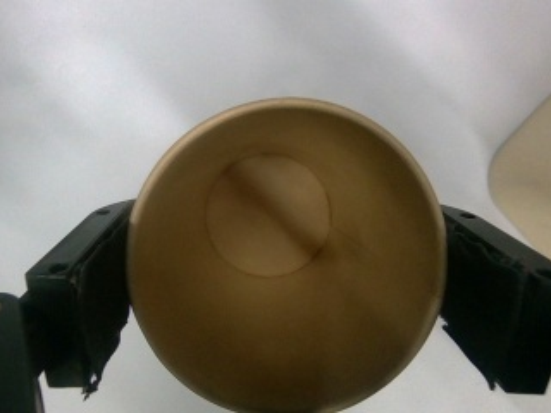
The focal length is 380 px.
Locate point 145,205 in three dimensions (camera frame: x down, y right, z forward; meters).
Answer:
(0.000, -0.027, 0.074)

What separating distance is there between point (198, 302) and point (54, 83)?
16.2 centimetres

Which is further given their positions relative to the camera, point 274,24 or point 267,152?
point 274,24

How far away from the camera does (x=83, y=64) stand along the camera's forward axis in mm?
192

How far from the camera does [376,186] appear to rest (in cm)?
9.7

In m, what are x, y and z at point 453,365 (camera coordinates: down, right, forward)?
(0.091, 0.101, 0.224)

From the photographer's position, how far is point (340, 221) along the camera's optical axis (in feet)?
0.48

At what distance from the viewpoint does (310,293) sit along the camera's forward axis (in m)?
0.13

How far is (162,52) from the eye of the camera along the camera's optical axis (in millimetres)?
194

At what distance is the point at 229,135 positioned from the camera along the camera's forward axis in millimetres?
86

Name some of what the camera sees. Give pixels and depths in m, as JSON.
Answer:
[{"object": "tan paper cup", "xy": [281, 258], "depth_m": 0.163}]

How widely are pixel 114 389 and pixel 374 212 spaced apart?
0.638ft

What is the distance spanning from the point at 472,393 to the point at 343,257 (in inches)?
6.14

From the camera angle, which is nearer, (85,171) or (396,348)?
(396,348)

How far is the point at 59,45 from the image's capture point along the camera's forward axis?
190 millimetres

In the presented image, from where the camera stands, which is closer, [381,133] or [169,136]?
[381,133]

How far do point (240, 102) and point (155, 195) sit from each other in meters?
0.13

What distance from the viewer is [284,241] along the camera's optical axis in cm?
16.3
